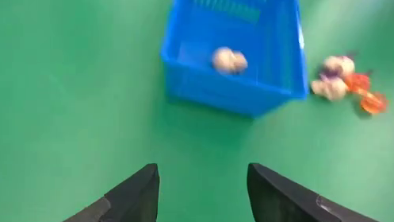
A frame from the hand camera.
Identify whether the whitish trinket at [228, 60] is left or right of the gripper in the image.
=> Right
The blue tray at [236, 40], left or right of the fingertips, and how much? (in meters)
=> Right by 0.052 meters
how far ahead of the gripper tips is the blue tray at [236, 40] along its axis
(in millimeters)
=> 203 millimeters
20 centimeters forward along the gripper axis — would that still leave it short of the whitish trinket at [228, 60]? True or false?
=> False
